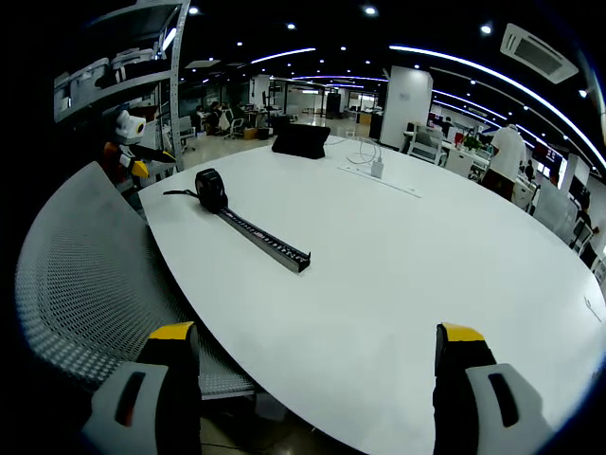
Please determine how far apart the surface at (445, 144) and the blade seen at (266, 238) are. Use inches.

131.7

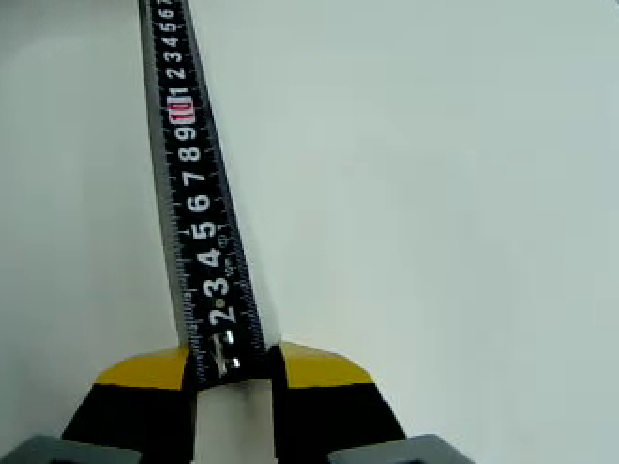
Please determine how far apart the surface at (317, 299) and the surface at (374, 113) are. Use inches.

3.3

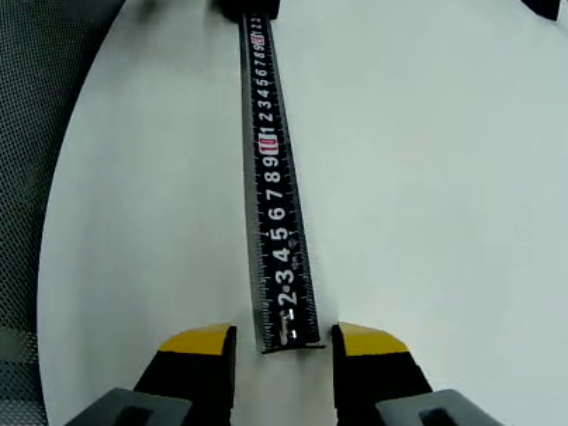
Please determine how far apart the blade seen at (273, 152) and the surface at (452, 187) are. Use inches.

4.2

